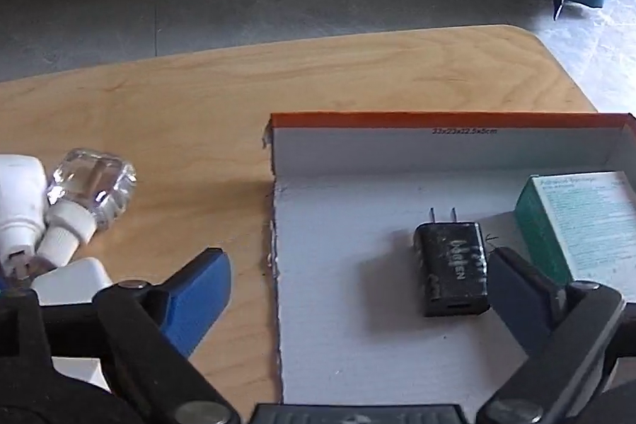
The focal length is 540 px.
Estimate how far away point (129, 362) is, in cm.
7.1
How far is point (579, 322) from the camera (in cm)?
8.3
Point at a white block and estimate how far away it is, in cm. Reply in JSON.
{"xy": [73, 280], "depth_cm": 21.5}
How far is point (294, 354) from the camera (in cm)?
23.2
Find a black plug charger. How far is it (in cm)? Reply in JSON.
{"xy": [452, 267], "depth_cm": 24.9}
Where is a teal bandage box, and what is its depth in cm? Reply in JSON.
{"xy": [597, 231], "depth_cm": 26.1}
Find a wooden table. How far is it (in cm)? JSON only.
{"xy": [194, 107], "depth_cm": 34.0}
